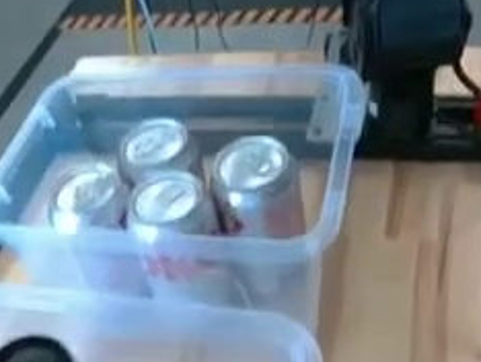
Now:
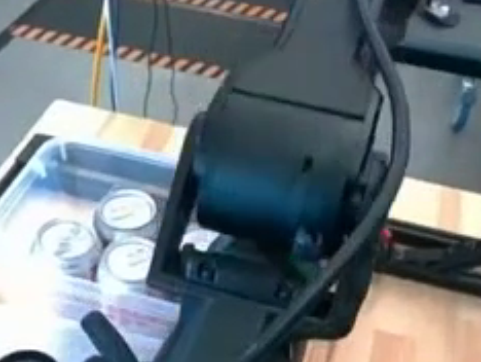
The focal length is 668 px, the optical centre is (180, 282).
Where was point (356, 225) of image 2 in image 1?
moved
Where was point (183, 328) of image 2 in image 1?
moved
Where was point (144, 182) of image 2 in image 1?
[174, 109]
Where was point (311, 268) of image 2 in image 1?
moved
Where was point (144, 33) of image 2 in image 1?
out of view
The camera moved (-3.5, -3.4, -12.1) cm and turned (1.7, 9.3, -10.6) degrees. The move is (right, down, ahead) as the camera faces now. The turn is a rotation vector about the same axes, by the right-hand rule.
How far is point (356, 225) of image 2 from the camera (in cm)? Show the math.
In image 1: it moved, so can't triangulate
Estimated depth ≈ 24.8 cm
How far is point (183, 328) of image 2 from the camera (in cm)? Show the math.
In image 1: it moved, so can't triangulate
Estimated depth ≈ 24.5 cm
